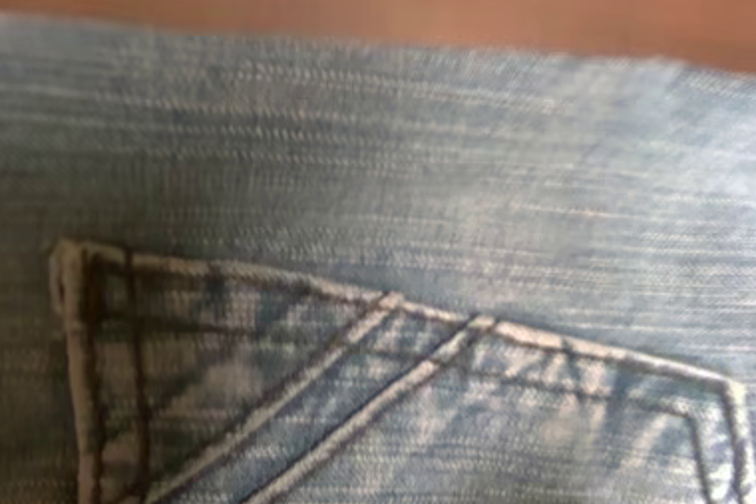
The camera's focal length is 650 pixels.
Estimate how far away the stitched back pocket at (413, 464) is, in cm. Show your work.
Real span ≈ 11.9 cm
Edges: (80, 464), (753, 464)
Apparent span = 753 − 80 = 673 px
Distance = focal length × real span / apparent span = 650 × 11.9 / 673 = 11.5 cm
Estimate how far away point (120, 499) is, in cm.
10.1
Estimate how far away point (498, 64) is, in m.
0.106
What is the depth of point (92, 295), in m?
0.098
